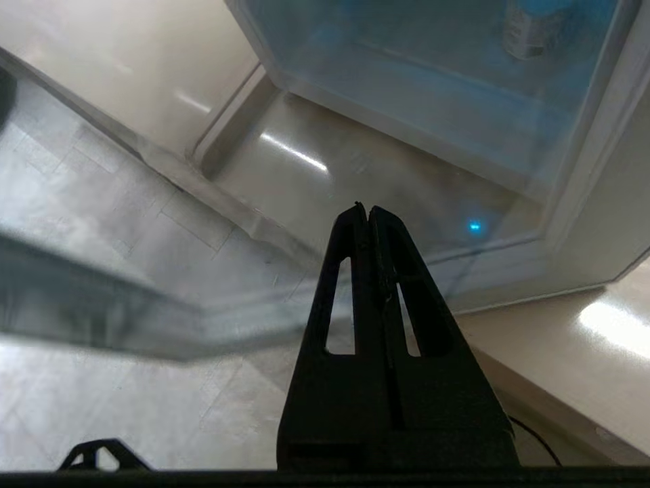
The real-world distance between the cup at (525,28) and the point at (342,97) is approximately 166 millimeters.
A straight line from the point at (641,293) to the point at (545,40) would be 216 millimeters long.
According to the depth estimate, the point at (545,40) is 361 millimeters from the camera.
